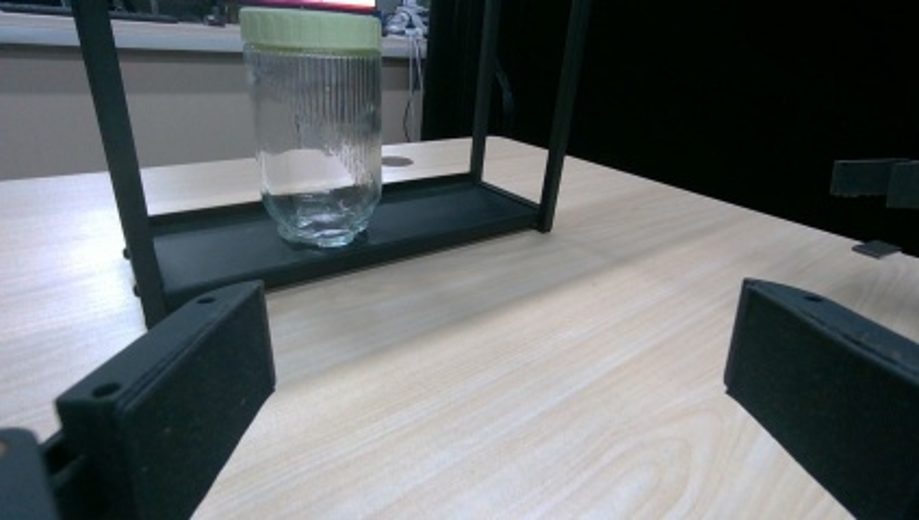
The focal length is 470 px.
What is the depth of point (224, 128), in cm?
156.8
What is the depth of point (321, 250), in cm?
30.9
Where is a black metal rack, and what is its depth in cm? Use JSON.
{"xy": [209, 248], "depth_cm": 30.3}
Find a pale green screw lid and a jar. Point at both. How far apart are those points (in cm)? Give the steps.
Pale green screw lid: pixel (272, 27), depth: about 24.2 cm
Jar: pixel (311, 48), depth: about 24.6 cm
Gap across the image: about 2.1 cm
Depth gap = 24.6 - 24.2 = 0.4 cm
Straight-line distance = sqrt(gap across the image^2 + depth gap^2) = sqrt(2.1^2 + 0.4^2) = 2.1 cm
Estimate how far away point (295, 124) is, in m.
0.263
